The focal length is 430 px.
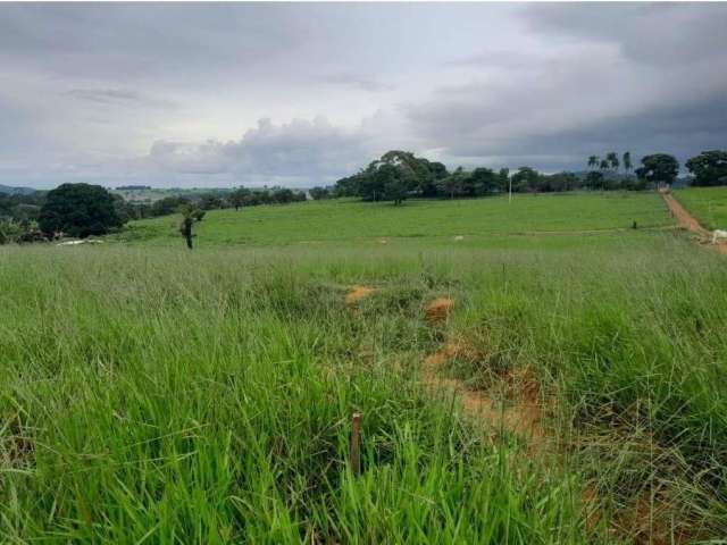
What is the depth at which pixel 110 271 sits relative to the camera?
17.8ft

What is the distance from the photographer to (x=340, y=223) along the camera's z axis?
49250mm

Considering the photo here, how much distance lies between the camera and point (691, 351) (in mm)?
2318

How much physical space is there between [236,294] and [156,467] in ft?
9.89

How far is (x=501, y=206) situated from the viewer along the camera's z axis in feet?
185

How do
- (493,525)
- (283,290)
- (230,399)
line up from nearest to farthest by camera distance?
1. (493,525)
2. (230,399)
3. (283,290)

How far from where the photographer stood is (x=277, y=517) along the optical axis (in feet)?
4.34

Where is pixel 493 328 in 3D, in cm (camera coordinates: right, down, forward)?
(107, 46, 354)

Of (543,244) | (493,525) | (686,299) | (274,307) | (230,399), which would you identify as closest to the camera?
(493,525)

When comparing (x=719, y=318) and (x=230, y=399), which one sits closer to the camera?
(x=230, y=399)

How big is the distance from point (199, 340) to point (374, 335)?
109 cm

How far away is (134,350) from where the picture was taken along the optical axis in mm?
2484

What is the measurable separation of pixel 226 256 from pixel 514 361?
336 inches

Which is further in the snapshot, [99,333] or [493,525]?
[99,333]

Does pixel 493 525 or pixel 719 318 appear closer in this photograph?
pixel 493 525

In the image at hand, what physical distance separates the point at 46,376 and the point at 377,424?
1852 millimetres

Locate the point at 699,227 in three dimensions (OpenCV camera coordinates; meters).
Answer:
(24.37, -3.26, 31.27)

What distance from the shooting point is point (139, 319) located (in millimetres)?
2936

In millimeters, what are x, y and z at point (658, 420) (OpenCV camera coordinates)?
(1436, 722, 2098)

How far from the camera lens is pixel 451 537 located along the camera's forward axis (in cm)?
123

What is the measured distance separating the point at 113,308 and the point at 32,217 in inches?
2946

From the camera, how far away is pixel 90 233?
54.4 m

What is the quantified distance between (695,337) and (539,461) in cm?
208
